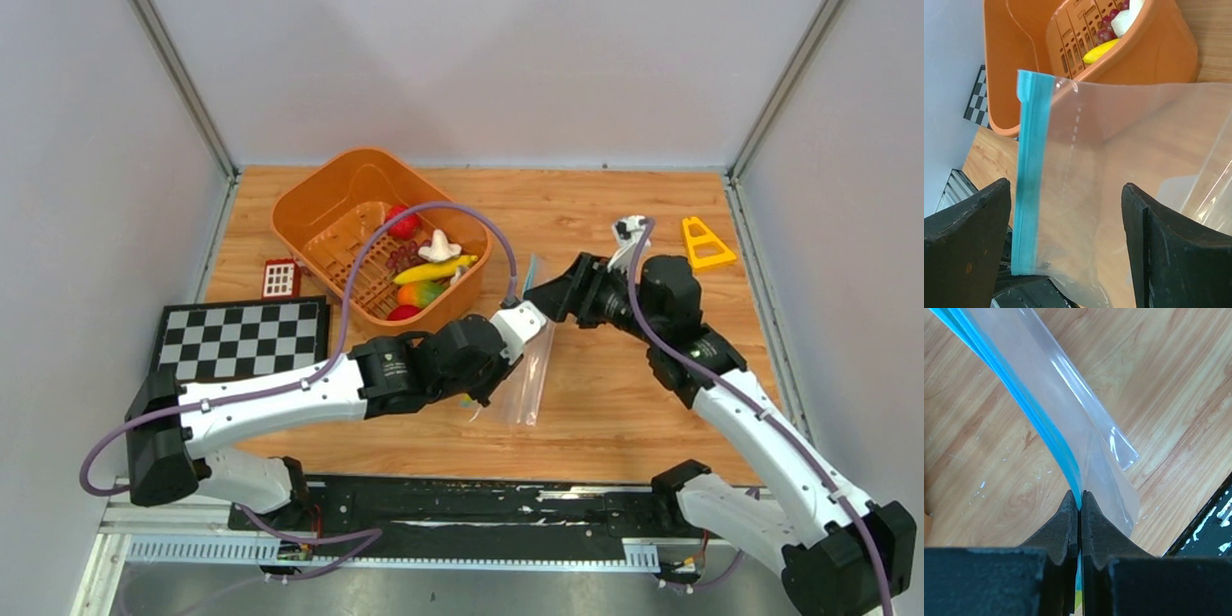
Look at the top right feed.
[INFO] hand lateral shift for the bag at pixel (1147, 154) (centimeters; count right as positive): 10.5
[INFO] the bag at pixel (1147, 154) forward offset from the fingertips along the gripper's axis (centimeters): 16.5
